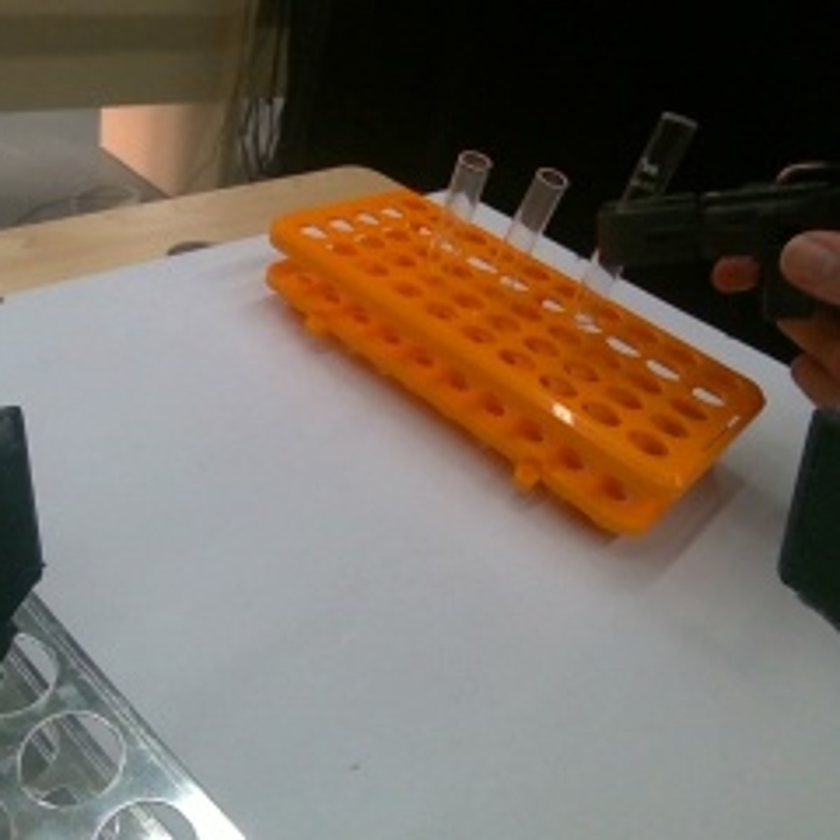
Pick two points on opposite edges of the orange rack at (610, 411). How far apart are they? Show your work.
Actual size ≈ 24.0 cm
Edge pixels: (274, 225), (702, 472)
Size in the image = √((702 - 274)² + (472 - 225)²) = 494 px
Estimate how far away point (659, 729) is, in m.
0.265
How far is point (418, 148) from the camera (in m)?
1.435
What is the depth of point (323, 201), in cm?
61.3
